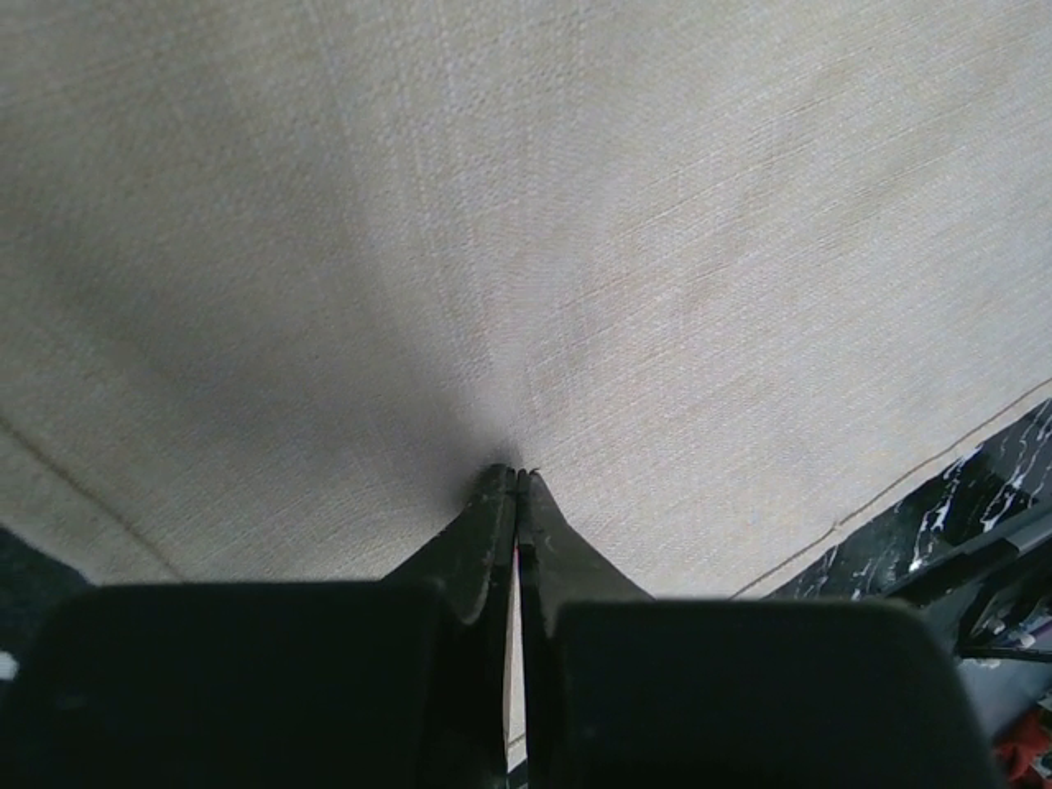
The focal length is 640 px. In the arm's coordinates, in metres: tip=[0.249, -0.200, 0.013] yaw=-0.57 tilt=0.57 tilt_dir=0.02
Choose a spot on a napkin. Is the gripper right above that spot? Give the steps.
Napkin: at (576, 214)
Where the gripper would land: (506, 466)
Offset right in the picture ≈ 0.014 m
Offset up in the picture ≈ 0.060 m
Picture right, in the arm's axes = (cos(yaw), sin(yaw)) = (cos(-0.57), sin(-0.57)) = (0.842, -0.540)
Picture up, in the arm's axes = (-sin(yaw), cos(yaw)) = (0.540, 0.842)
Move = offset right × picture right + offset up × picture up = 0.014 × (0.842, -0.540) + 0.060 × (0.540, 0.842) = (0.044, 0.043) m
Goal = tip + move = (0.249, -0.200) + (0.044, 0.043) = (0.293, -0.157) m
Length of the move = √(0.044² + 0.043²) = 0.062 m
Lined up (within 0.02 m)? 0.062 ≥ 0.02, so no
